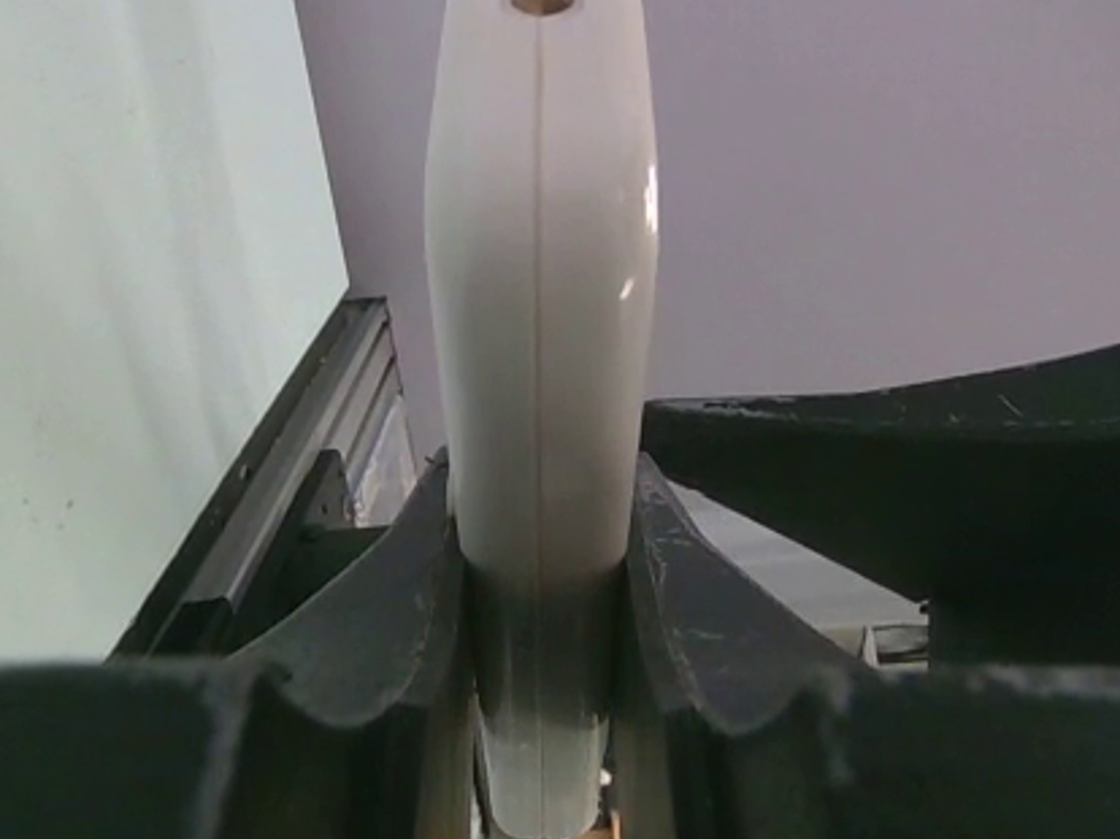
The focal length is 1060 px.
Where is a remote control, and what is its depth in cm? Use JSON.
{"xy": [542, 250], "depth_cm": 7.7}
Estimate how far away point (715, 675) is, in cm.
7.5
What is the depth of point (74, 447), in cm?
34.6
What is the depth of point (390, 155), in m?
0.761
